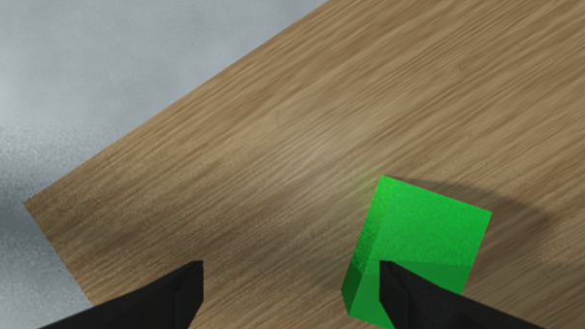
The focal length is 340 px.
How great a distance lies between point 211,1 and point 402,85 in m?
0.10

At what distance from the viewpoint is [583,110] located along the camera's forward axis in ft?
0.54

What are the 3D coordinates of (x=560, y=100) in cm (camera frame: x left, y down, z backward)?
(-13.1, -3.1, -16.6)

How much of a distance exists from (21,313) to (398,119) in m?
0.22

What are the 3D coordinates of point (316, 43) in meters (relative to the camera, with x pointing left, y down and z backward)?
(-0.012, -0.059, -0.167)

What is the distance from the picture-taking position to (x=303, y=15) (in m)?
0.17

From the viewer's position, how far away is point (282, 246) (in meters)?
0.17

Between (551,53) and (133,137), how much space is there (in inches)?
8.25

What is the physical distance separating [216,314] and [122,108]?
0.378 feet

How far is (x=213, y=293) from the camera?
174 millimetres

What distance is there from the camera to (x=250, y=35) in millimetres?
168

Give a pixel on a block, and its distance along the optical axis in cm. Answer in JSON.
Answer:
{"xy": [412, 243], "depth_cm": 14.3}

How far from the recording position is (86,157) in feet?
0.56

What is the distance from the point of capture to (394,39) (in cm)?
16.6

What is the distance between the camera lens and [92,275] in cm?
17.4
